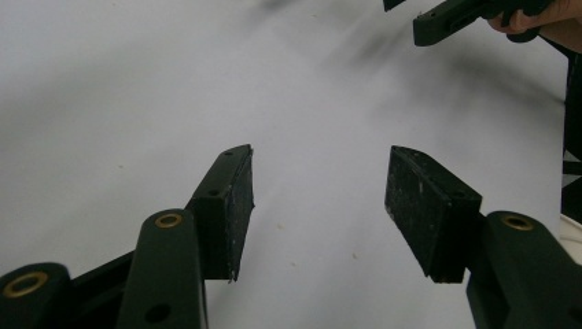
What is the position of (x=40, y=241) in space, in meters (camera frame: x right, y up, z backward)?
(-0.108, -0.034, -0.128)

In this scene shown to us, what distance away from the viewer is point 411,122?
0.234 m

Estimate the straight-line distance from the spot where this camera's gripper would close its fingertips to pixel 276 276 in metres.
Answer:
0.067

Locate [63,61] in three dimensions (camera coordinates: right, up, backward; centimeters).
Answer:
(-12.8, 5.9, -16.7)

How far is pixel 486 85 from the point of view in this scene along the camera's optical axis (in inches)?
11.41

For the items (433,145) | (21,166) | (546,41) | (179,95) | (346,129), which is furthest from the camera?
(546,41)

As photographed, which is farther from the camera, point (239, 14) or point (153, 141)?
point (239, 14)

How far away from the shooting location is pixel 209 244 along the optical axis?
74 mm

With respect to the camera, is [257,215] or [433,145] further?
[433,145]

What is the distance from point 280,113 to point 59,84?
12.6 cm

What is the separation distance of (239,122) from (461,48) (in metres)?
0.259

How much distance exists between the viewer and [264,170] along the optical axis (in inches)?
6.94

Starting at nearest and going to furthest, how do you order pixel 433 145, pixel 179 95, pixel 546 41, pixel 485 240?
1. pixel 485 240
2. pixel 179 95
3. pixel 433 145
4. pixel 546 41

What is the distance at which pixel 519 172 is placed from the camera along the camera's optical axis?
24.8 centimetres

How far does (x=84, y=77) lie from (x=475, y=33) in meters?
0.372

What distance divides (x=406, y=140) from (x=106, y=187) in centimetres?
19.7

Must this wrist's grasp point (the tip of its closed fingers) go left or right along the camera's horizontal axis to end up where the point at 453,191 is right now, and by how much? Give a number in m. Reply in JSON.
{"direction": "right", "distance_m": 0.030}

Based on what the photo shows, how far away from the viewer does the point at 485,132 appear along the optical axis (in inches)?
10.12

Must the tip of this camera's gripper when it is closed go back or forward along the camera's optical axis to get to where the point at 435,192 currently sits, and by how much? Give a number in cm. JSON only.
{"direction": "back", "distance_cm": 3.7}

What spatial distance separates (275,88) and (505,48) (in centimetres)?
29.5

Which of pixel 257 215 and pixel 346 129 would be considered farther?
pixel 346 129

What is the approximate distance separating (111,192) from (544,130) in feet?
1.197

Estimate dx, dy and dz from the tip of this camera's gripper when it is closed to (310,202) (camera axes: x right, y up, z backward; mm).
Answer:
(2, -16, -64)

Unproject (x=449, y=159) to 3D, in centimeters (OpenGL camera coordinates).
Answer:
(12.4, 0.3, -22.9)

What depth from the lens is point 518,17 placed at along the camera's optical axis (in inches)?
9.12

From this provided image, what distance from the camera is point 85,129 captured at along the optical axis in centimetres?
15.5

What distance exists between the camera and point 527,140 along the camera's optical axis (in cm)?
27.1
